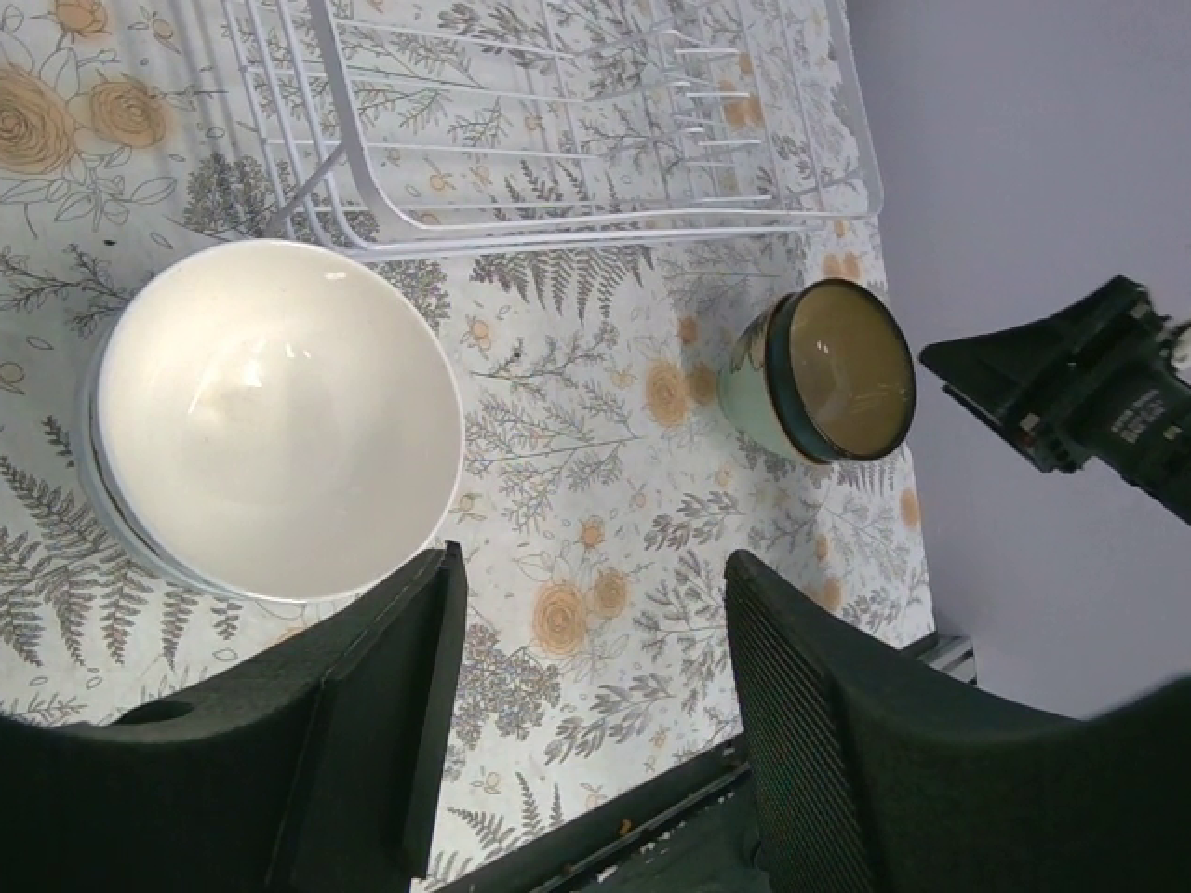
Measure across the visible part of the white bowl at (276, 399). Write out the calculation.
Physical span: about 11.7 cm
Opposite edges: (92, 392), (462, 448)
Span in pixels = sqrt((462 - 92)^2 + (448 - 392)^2) = 374 px
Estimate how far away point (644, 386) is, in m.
0.521
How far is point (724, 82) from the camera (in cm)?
63.5
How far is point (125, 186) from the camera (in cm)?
31.2
